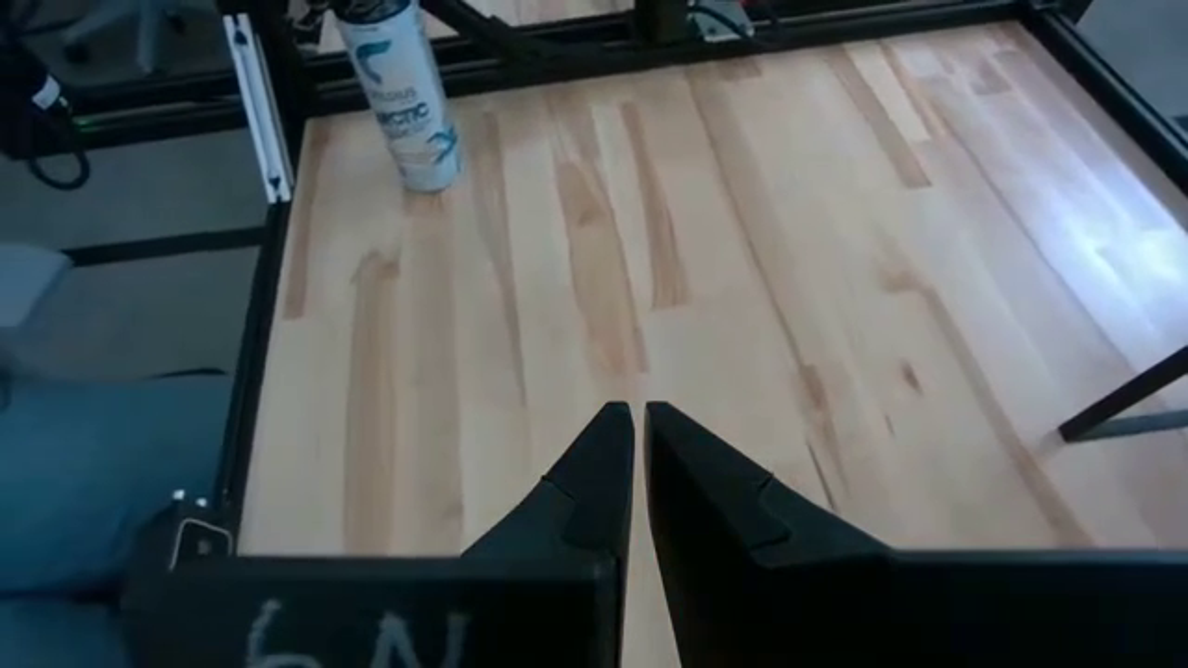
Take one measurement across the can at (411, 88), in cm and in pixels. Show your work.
Physical span ≈ 5.5 cm
Opposite edges: (369, 101), (440, 80)
Apparent span = sqrt((440 - 369)^2 + (101 - 80)^2) = 74 px
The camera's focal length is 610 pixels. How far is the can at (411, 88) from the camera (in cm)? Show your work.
Depth = focal length * physical span / apparent span = 610 * 5.5 / 74 = 45.3 cm
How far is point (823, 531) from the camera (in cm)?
6.2
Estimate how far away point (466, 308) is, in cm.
45.6
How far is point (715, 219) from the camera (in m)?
0.49
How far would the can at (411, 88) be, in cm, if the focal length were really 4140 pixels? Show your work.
Depth = focal length * physical span / apparent span = 4140 * 5.5 / 74 = 307.7 cm
